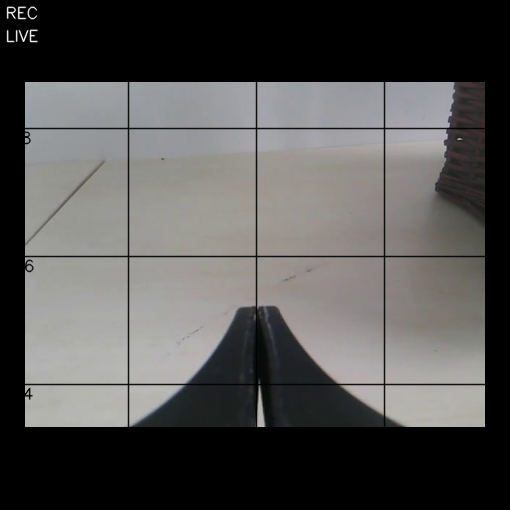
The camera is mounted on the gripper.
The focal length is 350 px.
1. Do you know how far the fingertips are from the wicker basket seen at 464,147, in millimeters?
401mm.
